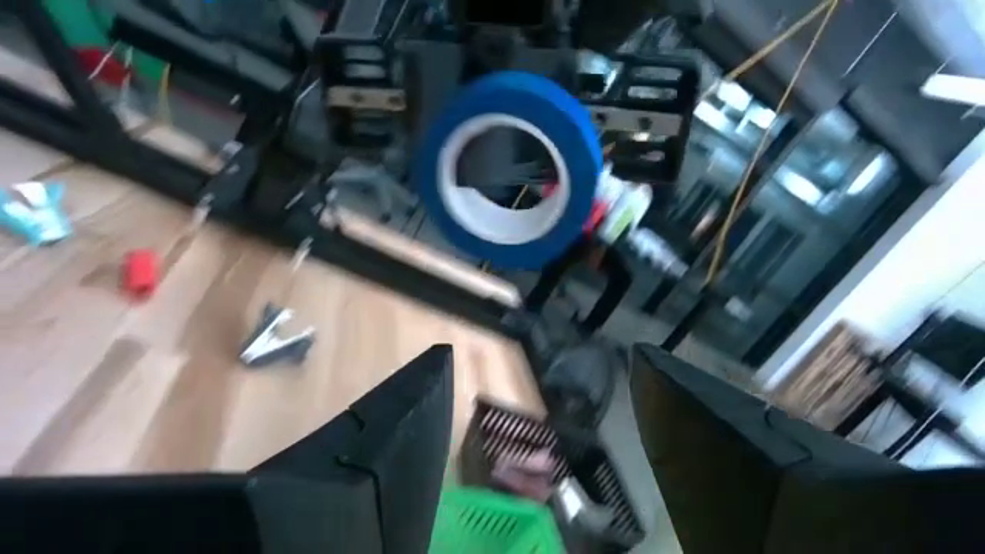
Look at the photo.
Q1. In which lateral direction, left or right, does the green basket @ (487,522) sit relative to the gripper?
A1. Should be left.

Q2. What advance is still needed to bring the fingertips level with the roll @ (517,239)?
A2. About 2.5 inches, forward only.

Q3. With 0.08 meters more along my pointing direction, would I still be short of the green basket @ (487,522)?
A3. Yes

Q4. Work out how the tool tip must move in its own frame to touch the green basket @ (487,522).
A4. The gripper should go 0.9 inches left, 8.5 inches down and 6.4 inches forward.

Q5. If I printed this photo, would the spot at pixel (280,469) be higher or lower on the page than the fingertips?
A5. In the photo, the spot at pixel (280,469) appears lower than the fingertips.

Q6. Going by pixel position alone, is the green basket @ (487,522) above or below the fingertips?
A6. In the frame, the green basket @ (487,522) is below the fingertips.

